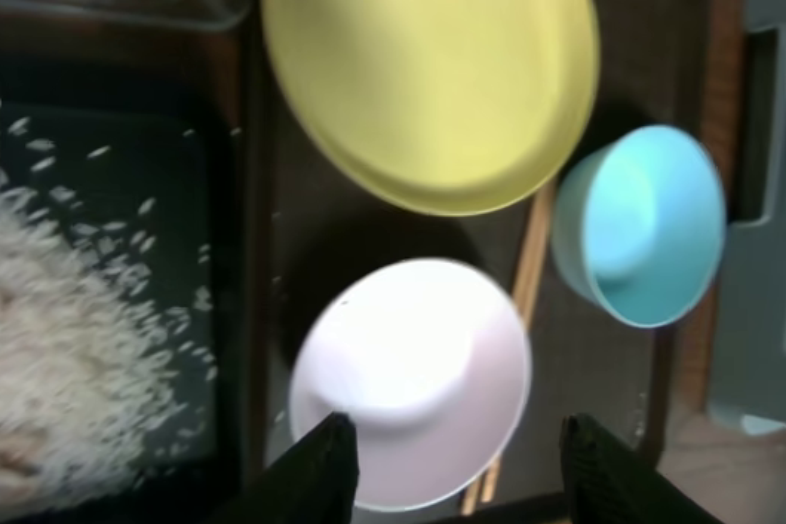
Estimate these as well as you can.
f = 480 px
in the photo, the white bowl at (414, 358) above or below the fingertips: Above.
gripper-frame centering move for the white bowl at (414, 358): 2.3 cm to the left, 9.4 cm down.
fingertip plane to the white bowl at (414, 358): 15.2 cm.
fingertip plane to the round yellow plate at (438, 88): 20.7 cm.
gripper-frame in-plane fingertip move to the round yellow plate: 1.0 cm to the left, 4.5 cm up.
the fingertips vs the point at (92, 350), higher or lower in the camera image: Lower.
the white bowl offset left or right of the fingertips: 2.3 cm to the left.
